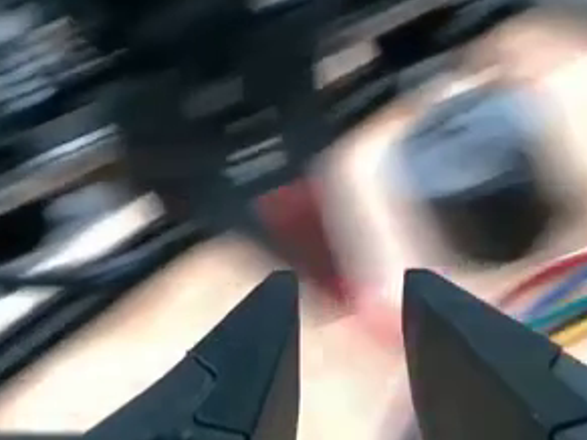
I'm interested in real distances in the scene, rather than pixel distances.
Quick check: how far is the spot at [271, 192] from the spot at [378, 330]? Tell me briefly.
Roughly 30.2 cm in a straight line.
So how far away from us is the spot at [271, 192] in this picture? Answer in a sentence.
Its depth is about 17.4 cm.
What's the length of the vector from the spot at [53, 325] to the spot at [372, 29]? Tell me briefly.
Around 55.1 cm, point to point.
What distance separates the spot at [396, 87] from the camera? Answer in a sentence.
It's 65.6 cm away.
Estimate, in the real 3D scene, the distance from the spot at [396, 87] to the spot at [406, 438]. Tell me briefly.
Roughly 37.8 cm.
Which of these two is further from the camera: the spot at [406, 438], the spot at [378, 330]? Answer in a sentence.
My answer is the spot at [378, 330].
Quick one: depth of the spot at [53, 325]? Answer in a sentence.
The spot at [53, 325] sits about 66.2 cm away.
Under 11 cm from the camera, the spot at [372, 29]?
Nope
